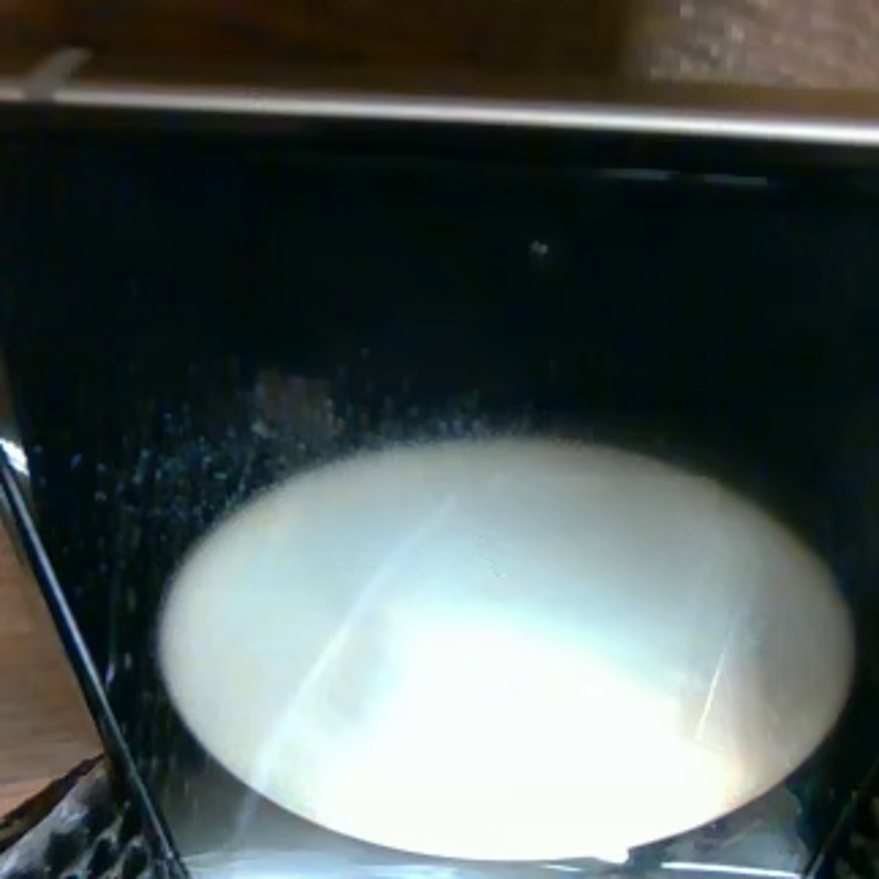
Laterally, the phone @ [540, 412] lies away from the gripper tips by 0.3 cm right.
In the gripper's own frame, the phone @ [540, 412]'s up/down displacement from the approach line is 5.0 cm up.
